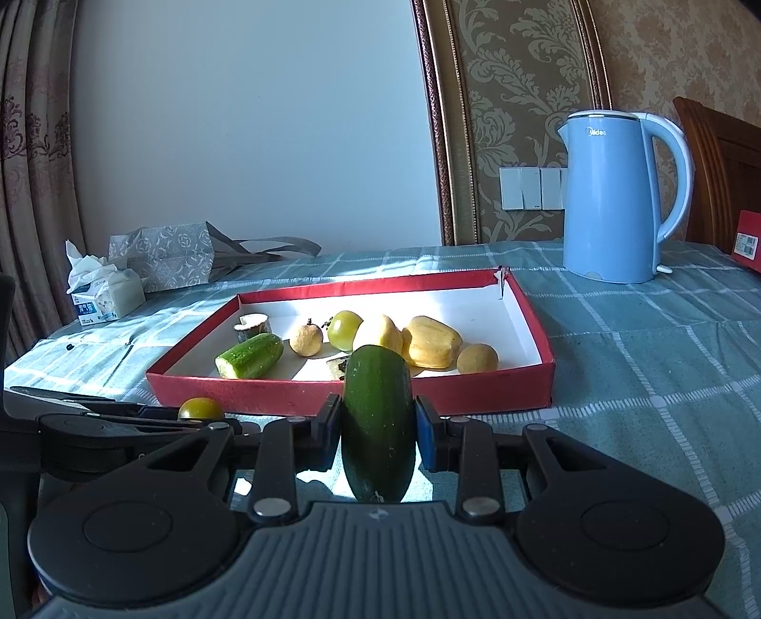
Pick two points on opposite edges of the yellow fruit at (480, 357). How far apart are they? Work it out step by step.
True span ≈ 2.9 cm
Edges: (457, 360), (497, 356)
Apparent span = √((497 − 457)² + (360 − 356)²) = 40 px
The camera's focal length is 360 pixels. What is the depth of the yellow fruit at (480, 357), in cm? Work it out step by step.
Depth = focal length × true span / apparent span = 360 × 2.9 / 40 = 26.1 cm
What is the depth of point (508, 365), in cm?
26.3
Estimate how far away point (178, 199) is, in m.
0.877
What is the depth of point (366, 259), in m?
0.634
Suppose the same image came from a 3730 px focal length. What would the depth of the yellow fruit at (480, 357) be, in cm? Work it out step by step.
Depth = focal length × true span / apparent span = 3730 × 2.9 / 40 = 270.4 cm
